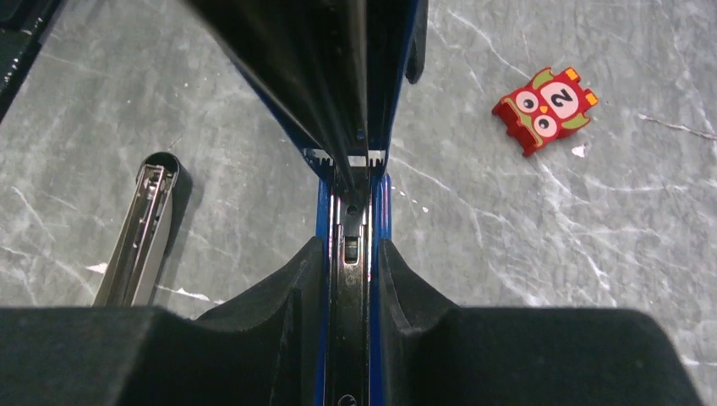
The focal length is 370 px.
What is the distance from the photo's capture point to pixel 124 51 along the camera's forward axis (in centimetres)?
29.1

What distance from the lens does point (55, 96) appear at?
0.914ft

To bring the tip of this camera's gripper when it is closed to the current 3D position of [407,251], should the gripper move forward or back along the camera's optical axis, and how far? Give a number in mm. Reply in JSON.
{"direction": "forward", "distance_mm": 117}

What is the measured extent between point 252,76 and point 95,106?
28.5 centimetres

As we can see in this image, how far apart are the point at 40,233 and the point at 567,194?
0.39 m

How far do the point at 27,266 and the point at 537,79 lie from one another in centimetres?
39.4

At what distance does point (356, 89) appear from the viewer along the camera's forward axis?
8.0cm

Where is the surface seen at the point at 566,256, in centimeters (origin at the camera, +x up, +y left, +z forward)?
(-4.1, -15.1, 27.3)

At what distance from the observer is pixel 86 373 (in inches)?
1.17

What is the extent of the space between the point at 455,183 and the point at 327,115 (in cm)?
21.1

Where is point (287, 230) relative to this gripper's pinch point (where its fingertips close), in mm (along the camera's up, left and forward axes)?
(-2, 51, 116)

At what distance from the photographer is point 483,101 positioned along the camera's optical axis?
0.30 meters

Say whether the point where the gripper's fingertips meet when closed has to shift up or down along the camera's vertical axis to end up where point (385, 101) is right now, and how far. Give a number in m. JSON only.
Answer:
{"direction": "up", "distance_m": 0.044}

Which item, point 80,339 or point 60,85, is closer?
point 80,339

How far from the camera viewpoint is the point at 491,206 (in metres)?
0.28

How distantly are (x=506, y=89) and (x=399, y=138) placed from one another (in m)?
0.10

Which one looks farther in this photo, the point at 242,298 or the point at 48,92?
the point at 48,92

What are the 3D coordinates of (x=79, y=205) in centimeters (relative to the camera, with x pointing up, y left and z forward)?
(-0.3, 20.5, 26.0)

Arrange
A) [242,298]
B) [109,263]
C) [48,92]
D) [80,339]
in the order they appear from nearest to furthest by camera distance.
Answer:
[80,339] < [242,298] < [109,263] < [48,92]

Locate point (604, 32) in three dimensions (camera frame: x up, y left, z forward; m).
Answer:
(0.149, -0.212, 0.322)

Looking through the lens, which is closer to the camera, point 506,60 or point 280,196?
point 280,196

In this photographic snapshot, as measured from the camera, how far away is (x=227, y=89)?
288 mm

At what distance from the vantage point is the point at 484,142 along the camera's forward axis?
0.952 ft

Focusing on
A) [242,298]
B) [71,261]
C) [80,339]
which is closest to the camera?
[80,339]

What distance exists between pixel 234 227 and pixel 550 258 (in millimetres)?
233

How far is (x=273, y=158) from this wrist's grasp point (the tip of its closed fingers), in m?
0.15

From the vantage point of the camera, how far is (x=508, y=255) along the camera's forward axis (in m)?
0.27
